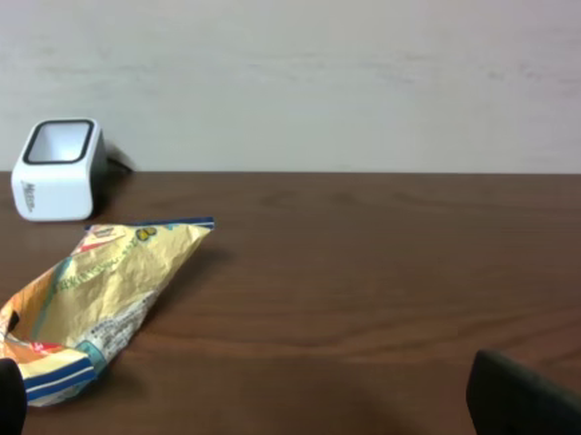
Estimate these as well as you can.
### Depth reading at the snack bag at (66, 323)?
31.8 cm

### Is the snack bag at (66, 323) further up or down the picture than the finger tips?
up

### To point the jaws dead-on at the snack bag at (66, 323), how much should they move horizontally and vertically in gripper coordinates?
12.9 cm left / 11.7 cm down

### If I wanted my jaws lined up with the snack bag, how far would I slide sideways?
12.9 cm left

